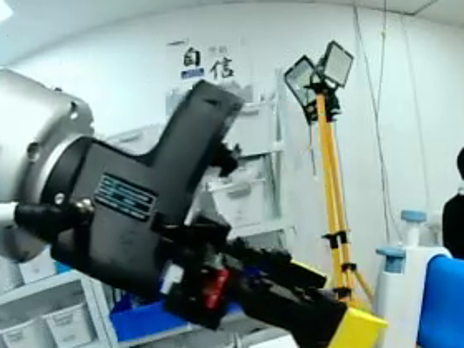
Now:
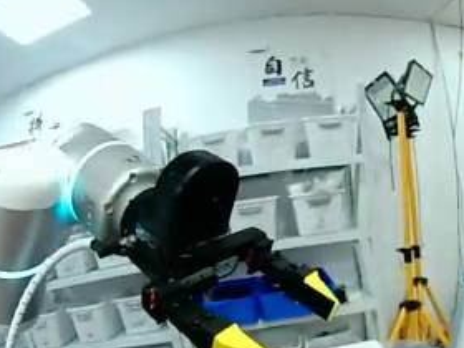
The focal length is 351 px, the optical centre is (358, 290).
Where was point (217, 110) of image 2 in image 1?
[135, 105]
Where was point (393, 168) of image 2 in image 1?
[314, 153]
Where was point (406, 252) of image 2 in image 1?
[332, 238]
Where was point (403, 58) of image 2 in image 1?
[323, 41]
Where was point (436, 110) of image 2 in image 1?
[358, 93]
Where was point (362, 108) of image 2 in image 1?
[281, 94]
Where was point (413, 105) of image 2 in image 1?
[333, 87]
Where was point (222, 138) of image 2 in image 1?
[139, 134]
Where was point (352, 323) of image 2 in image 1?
hidden
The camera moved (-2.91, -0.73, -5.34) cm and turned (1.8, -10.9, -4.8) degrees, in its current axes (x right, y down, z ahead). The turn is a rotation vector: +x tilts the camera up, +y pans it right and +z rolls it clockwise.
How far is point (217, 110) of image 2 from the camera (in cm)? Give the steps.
In image 1: (135, 105)
Lens distortion: too large to triangulate
Depth by eye ≈ 202.0 cm
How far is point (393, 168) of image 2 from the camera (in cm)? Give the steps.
In image 1: (314, 153)
Lens distortion: too large to triangulate
Depth by eye ≈ 235.9 cm
